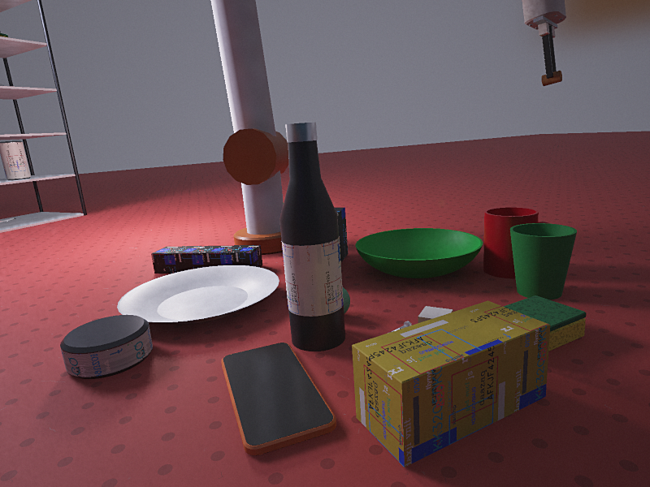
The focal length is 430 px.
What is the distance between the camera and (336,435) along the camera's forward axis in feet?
1.050

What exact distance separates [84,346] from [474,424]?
0.362m

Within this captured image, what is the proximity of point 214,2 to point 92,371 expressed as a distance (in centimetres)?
65.3

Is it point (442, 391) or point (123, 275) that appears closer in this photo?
point (442, 391)

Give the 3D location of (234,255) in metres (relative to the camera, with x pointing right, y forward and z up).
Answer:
(-0.152, 0.718, -0.020)

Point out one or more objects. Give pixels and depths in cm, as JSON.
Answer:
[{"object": "can", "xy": [106, 346], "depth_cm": 41.9}, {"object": "box", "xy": [205, 257], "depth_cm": 73.1}, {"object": "bowl", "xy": [418, 249], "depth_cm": 74.1}, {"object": "phone", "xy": [275, 398], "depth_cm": 35.7}]

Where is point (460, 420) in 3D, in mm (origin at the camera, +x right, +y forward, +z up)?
(96, 301, -125)

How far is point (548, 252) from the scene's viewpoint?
0.506 meters

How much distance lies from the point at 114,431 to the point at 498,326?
317mm

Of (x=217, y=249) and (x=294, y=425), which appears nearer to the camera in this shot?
(x=294, y=425)

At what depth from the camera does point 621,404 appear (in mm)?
331

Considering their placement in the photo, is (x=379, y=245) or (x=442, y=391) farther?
(x=379, y=245)

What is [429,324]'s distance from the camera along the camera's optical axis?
13.56 inches

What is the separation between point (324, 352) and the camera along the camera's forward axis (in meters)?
0.443

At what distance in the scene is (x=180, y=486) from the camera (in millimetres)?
283

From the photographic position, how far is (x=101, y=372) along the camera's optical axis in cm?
42.0

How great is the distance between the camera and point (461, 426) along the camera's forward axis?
30.4 cm

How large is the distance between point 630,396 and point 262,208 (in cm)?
64.3
